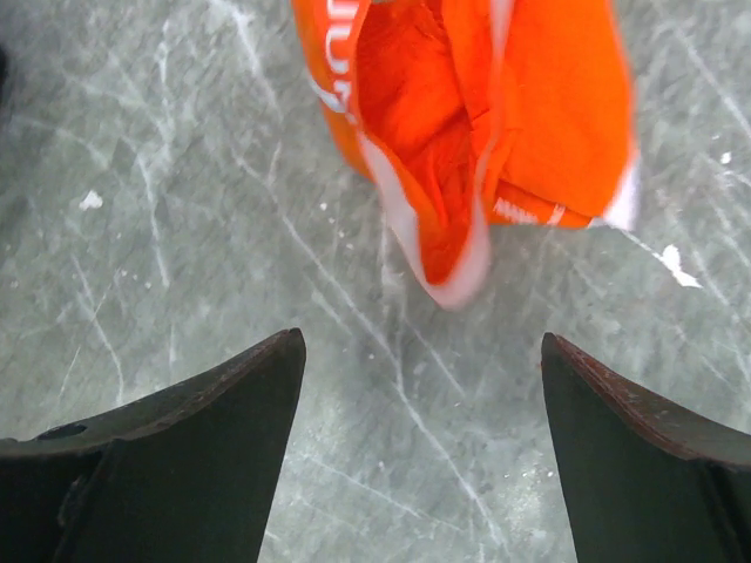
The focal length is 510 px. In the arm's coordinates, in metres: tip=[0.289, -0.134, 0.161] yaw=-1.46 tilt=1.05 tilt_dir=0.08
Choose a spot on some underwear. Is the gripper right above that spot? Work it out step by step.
Underwear: at (473, 88)
Where the gripper would land: (417, 356)
Error right in the picture ≈ 0.029 m
Error up in the picture ≈ 0.156 m
Picture right, in the arm's axes = (cos(yaw), sin(yaw)) = (cos(-1.46), sin(-1.46)) = (0.111, -0.994)
Picture up, in the arm's axes = (-sin(yaw), cos(yaw)) = (0.994, 0.111)
Move = error right * picture right + error up * picture up = 0.029 * (0.111, -0.994) + 0.156 * (0.994, 0.111) = (0.158, -0.012) m
Goal = tip + move = (0.289, -0.134) + (0.158, -0.012) = (0.447, -0.146) m
Distance to move = sqrt(0.158^2 + (-0.012)^2) = 0.158 m
Lined up (within 0.02 m)? 0.158 >= 0.02, so no
